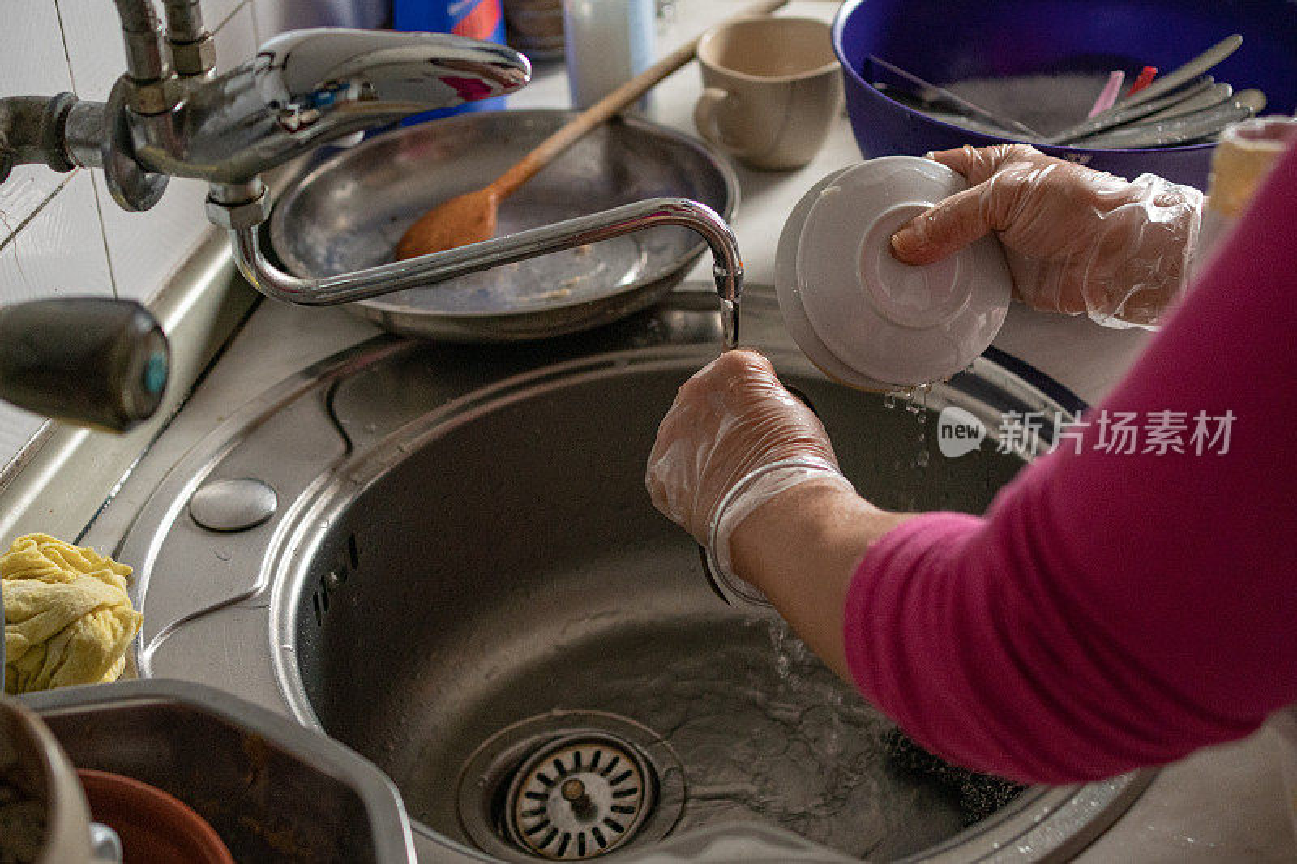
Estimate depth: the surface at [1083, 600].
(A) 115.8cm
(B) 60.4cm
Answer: B
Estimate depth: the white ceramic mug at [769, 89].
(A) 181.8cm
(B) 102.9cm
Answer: B
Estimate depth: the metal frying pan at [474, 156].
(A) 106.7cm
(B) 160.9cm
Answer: A
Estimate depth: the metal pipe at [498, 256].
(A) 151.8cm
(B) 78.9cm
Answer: B
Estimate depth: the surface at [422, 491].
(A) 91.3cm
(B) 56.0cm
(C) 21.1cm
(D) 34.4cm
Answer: A
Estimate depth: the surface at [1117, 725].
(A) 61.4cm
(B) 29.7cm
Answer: A
